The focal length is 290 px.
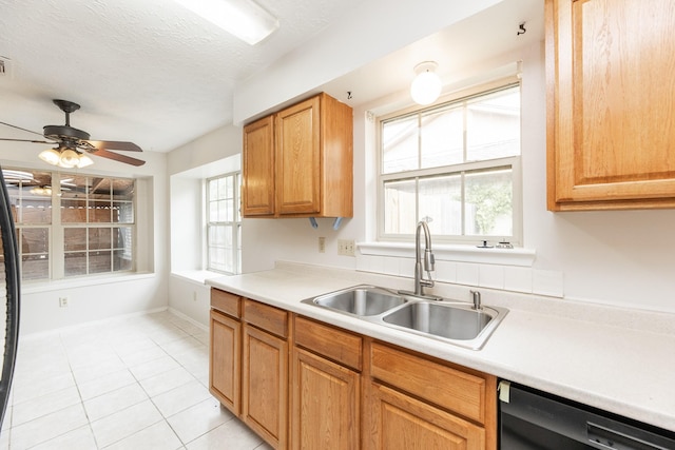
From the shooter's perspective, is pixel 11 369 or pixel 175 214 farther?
pixel 175 214

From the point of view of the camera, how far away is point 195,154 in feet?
12.0

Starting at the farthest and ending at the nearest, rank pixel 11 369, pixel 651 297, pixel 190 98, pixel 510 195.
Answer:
pixel 190 98, pixel 510 195, pixel 651 297, pixel 11 369

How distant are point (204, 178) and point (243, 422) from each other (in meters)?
3.54

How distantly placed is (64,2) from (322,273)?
80.0 inches

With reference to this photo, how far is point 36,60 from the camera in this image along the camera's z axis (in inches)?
73.2

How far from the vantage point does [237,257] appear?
3.78 m

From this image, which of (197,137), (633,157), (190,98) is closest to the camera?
(633,157)

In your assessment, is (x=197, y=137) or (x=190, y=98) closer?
(x=190, y=98)

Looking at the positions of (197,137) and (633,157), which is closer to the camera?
(633,157)

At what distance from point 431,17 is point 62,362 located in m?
4.01

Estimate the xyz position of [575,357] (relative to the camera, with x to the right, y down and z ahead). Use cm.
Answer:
(73, 41, 88)

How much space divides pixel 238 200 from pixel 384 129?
2.38m

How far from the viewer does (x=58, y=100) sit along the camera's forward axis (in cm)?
240

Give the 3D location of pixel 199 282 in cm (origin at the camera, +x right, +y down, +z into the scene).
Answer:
(-171, 72, 356)

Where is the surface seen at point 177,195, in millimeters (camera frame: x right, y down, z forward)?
(-2349, -434, 4230)

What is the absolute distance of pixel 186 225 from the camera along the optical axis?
14.2 feet

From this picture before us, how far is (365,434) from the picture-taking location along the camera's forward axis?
1173 millimetres

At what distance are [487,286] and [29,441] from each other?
9.22 feet

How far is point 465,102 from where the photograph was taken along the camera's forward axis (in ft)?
5.41

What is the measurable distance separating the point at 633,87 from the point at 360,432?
1569mm

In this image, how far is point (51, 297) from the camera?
3410 mm

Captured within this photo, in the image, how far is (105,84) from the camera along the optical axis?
2.20 metres
